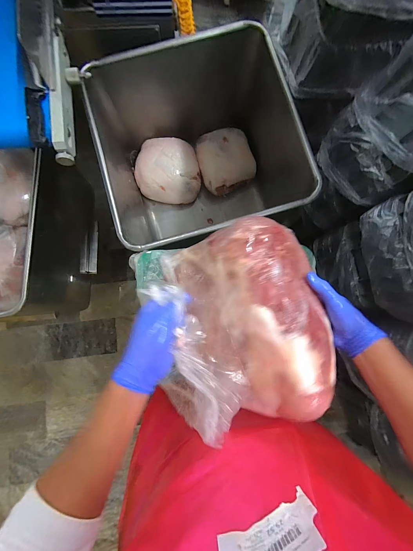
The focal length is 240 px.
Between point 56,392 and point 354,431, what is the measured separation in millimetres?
1614

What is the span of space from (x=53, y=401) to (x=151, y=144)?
1.432m

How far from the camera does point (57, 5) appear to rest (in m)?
0.548

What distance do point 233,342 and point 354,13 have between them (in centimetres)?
100.7

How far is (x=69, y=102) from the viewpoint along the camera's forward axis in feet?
1.772

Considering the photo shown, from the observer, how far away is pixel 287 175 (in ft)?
3.362

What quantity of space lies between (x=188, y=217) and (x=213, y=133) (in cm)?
41.5

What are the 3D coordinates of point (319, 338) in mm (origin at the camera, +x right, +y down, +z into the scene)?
(168, 93, 350)

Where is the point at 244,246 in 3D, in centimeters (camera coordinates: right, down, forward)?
(6.2, -4.7, 38.5)

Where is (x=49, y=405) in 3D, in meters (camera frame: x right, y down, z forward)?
(-0.846, 0.702, 1.271)

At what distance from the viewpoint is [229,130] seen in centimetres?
112.0

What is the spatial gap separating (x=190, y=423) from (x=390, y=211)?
82.1 cm

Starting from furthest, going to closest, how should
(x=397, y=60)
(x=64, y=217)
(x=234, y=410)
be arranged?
(x=64, y=217)
(x=397, y=60)
(x=234, y=410)

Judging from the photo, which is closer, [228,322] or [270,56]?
[228,322]

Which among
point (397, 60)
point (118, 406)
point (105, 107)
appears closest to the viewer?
point (118, 406)

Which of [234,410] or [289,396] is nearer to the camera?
[289,396]

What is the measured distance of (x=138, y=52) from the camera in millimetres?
862

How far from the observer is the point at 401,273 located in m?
0.723

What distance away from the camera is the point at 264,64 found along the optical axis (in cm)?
84.4

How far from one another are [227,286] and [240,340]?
3.54 inches

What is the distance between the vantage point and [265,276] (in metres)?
0.357

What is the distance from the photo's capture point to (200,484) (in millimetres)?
267

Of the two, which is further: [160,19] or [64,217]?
[64,217]
